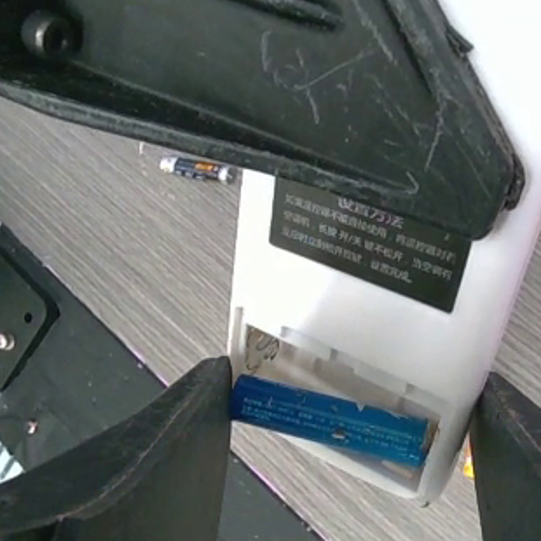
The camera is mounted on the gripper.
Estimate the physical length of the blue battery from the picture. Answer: Maybe 0.040 meters.
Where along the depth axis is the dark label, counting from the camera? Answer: 0.117 meters or so.
